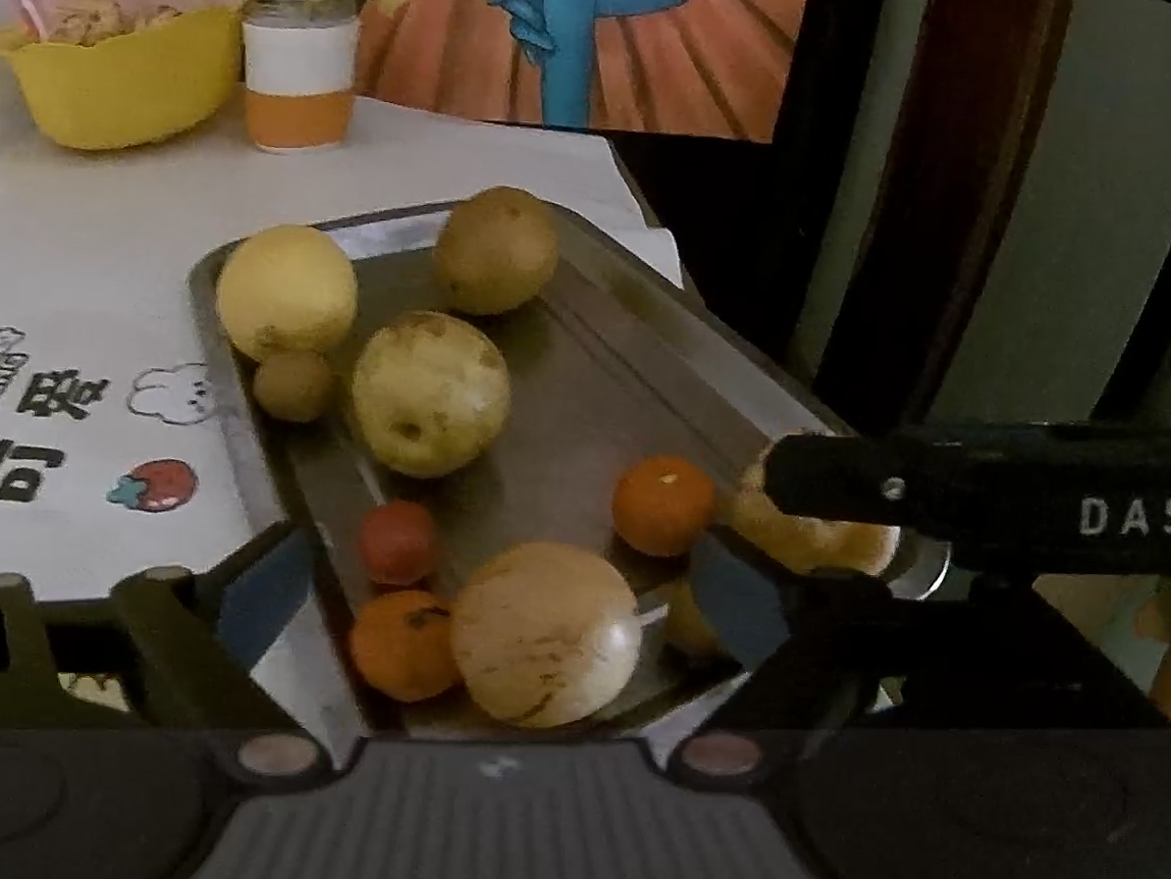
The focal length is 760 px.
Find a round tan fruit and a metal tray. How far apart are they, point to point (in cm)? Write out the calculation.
Round tan fruit: pixel (428, 382), depth ~ 22.4 cm
Metal tray: pixel (621, 368), depth ~ 31.2 cm
Offset across the image ~ 7.2 cm
Depth offset = 31.2 - 22.4 = 8.8 cm
Distance = sqrt(offset across the image**2 + depth offset**2) = sqrt(7.2**2 + 8.8**2) = 11.4 cm
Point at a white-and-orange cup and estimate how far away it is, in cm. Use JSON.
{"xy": [298, 42], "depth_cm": 45.9}
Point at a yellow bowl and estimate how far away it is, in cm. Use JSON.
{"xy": [139, 88], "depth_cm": 43.8}
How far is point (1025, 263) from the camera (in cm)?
65.5
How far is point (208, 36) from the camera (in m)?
0.448
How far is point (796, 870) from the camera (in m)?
0.043
